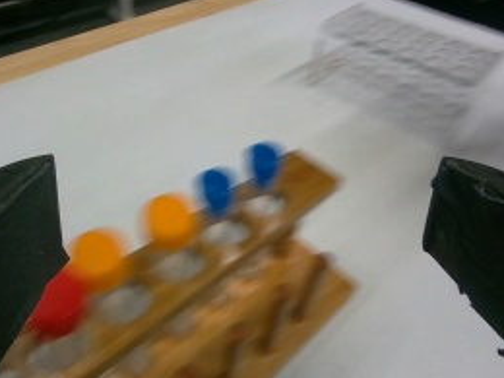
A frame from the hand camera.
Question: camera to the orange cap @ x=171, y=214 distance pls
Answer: 16.0 centimeters.

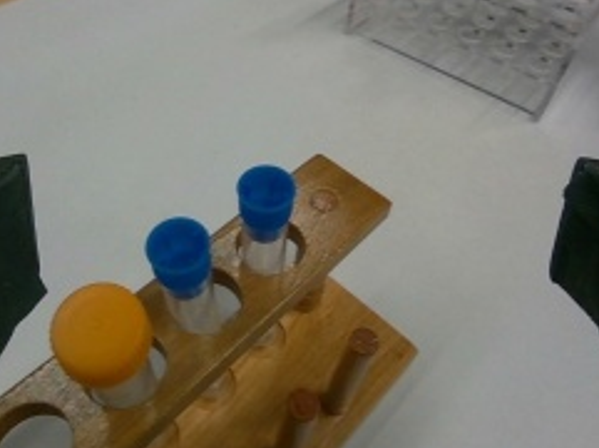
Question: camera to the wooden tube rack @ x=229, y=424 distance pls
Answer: 20.6 centimeters.

